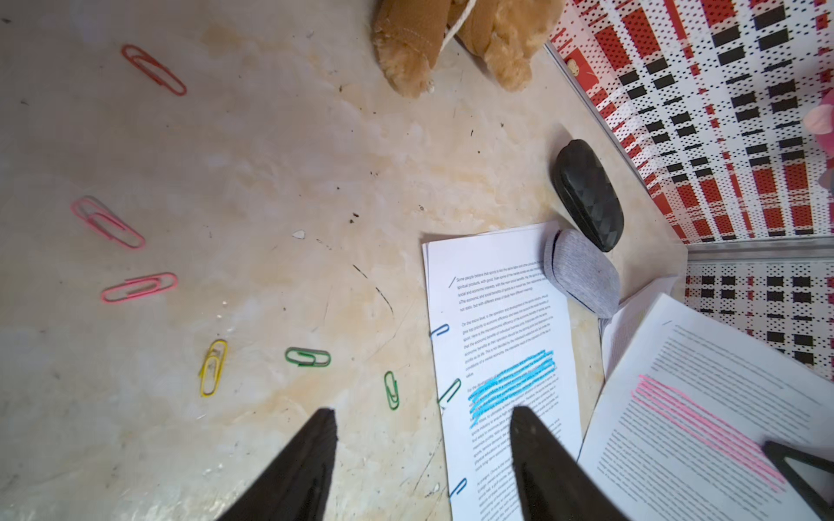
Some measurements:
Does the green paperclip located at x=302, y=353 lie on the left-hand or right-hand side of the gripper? left
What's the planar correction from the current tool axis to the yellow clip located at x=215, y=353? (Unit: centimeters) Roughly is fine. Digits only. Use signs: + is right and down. (-11, 3)
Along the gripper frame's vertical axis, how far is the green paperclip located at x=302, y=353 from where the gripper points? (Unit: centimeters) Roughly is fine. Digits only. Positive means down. 5
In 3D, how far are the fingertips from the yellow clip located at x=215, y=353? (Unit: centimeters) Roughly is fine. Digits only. 13
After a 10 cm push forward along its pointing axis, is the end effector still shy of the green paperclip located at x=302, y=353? No
